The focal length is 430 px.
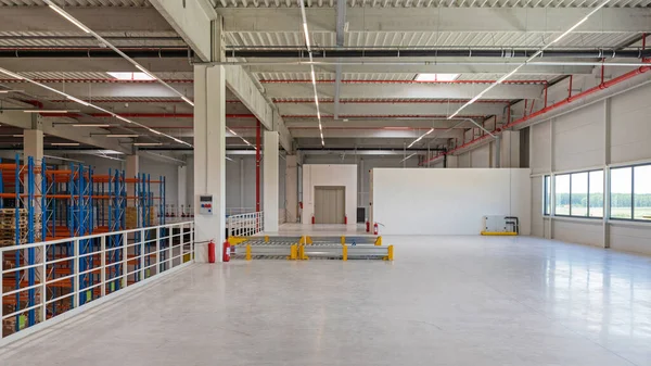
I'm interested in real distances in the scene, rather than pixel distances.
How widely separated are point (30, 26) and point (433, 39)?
10.4 meters

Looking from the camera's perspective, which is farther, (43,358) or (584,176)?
(584,176)

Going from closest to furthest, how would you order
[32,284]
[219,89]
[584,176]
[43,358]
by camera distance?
[43,358] → [32,284] → [219,89] → [584,176]

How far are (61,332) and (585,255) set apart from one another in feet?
42.6

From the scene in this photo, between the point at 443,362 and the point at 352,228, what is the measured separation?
19697 mm

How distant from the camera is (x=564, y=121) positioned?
1670 centimetres

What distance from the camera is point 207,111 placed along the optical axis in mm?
10812

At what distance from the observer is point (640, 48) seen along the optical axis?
12.5 m

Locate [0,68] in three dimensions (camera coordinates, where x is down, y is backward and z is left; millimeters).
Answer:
(-2899, -10945, 8269)

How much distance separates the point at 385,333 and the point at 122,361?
2878mm

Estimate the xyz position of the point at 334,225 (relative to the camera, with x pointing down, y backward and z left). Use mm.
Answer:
(2644, -26875, -576)

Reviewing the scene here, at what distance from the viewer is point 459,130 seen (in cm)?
2717

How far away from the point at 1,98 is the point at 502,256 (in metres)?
19.7

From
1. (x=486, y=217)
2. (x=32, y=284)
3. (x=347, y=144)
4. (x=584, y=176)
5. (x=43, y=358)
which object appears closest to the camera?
(x=43, y=358)

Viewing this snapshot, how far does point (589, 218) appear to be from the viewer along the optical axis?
50.4ft

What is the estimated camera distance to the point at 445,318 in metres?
5.83

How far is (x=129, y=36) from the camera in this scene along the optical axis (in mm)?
11867

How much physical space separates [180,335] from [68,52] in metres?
10.6

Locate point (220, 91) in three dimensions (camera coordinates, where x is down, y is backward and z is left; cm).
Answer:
(-230, -1085, 264)

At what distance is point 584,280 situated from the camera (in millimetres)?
8648

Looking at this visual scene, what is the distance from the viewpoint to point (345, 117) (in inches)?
929

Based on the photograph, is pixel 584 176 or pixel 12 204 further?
pixel 12 204
